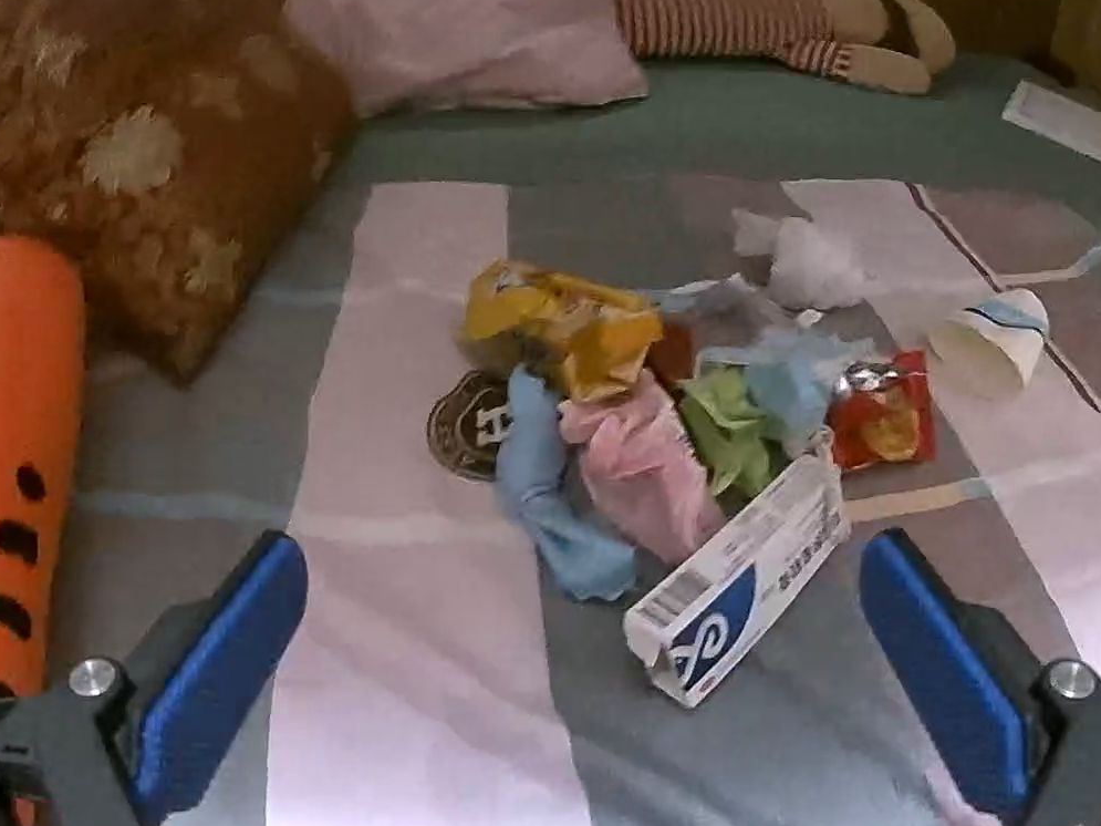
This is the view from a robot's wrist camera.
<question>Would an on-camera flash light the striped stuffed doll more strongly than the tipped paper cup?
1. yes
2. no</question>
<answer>2</answer>
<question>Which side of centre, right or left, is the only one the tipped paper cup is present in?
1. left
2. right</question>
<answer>2</answer>
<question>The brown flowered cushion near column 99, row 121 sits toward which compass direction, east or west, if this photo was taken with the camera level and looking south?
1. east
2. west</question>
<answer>1</answer>
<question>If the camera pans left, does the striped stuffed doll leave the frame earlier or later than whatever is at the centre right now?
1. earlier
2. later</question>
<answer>1</answer>
